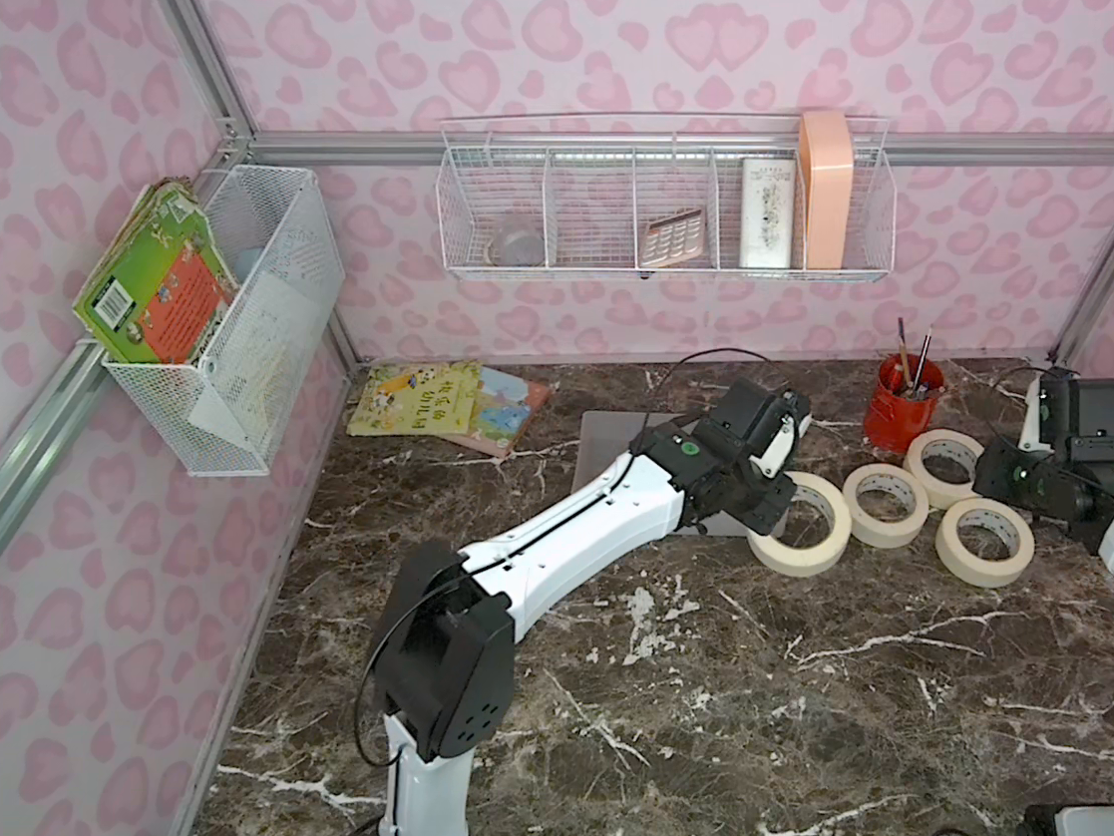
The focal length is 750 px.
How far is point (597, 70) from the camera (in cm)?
92.2
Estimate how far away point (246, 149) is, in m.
0.942
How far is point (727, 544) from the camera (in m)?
1.010
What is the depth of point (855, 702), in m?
0.878
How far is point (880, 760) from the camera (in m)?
0.836
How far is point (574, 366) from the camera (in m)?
1.238
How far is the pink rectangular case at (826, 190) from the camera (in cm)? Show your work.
Opposite edges: (826, 112), (826, 268)
Physical size ≈ 18.1 cm
Apparent size = 268 − 112 = 156 px
Depth = focal length × physical size / apparent size = 750 × 18.1 / 156 = 87.0 cm
